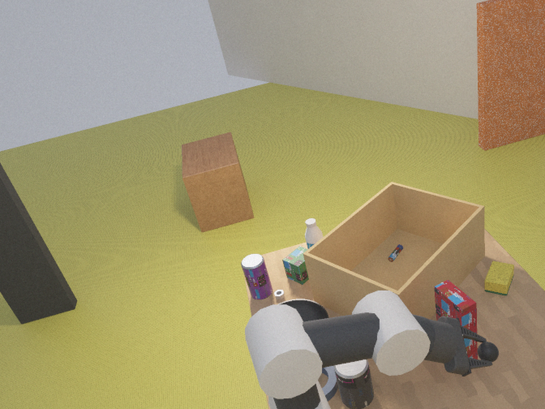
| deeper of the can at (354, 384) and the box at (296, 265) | The box |
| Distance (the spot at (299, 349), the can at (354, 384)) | 36 centimetres |
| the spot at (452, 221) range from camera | 145 centimetres |
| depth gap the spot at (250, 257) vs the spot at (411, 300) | 28 centimetres |
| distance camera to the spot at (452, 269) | 131 centimetres |
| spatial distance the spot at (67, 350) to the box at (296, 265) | 173 centimetres |
